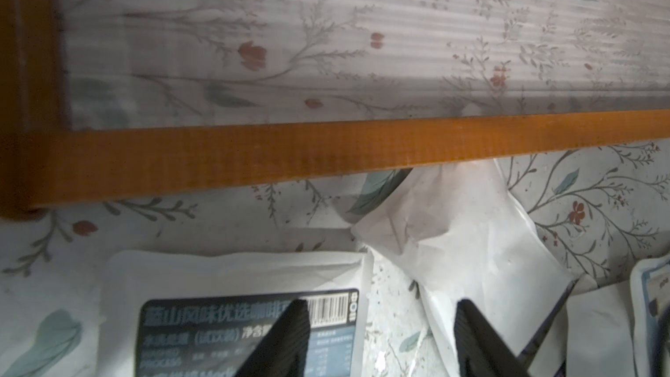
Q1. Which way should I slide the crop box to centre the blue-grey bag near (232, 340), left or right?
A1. Left.

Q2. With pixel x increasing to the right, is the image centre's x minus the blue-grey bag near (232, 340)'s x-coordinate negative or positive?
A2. Positive.

